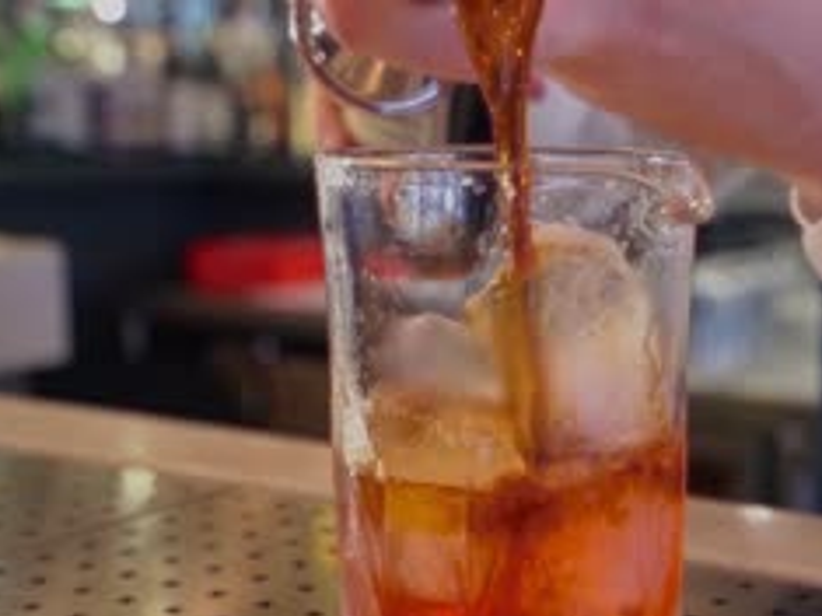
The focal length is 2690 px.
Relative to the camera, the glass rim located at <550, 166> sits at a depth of 62.3 centimeters.
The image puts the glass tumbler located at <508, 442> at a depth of 62.1 centimeters.
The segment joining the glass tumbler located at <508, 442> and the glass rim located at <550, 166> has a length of 6.5 centimeters.
